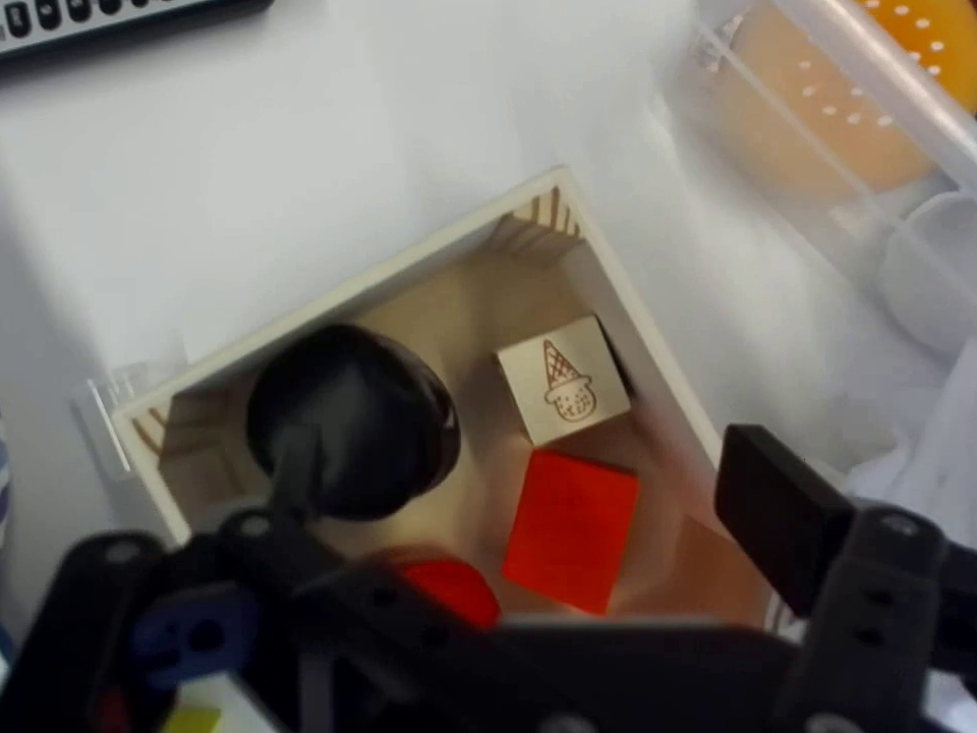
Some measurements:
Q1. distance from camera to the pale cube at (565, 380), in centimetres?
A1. It's about 21.1 centimetres away.

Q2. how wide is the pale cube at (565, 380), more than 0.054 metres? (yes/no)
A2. No.

